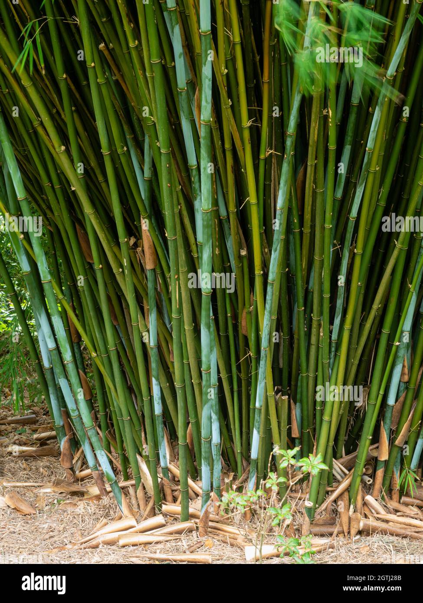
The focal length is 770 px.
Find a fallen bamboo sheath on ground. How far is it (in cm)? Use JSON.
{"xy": [277, 553], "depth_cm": 275.9}
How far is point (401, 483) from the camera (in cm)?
303.8
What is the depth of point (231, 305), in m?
2.91
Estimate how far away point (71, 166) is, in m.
2.72
